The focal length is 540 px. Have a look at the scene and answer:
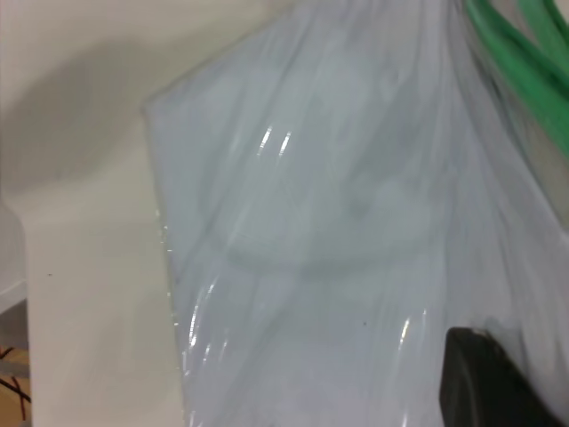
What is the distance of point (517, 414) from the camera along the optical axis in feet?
0.302

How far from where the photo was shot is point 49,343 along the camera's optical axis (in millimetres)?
317

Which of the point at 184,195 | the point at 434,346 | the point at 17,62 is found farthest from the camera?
the point at 17,62

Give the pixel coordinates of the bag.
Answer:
[338,222]

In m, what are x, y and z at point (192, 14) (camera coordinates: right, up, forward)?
(-0.060, 0.139, 0.373)

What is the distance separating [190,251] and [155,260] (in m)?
0.024

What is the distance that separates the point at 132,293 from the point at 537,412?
0.232 m

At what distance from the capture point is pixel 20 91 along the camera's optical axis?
1.460 feet

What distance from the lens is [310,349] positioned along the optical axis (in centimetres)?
21.6

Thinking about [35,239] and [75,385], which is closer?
[75,385]

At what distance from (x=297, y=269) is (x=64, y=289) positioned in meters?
0.169

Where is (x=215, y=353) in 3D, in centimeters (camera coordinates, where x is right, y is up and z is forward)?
(-3.1, -6.6, 26.5)

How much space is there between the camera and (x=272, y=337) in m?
0.231

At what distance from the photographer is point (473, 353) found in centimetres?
10.9

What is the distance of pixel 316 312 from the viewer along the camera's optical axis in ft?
0.723

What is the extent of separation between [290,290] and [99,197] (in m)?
0.172

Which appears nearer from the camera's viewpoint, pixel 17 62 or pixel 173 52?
pixel 173 52

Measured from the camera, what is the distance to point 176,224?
12.13 inches
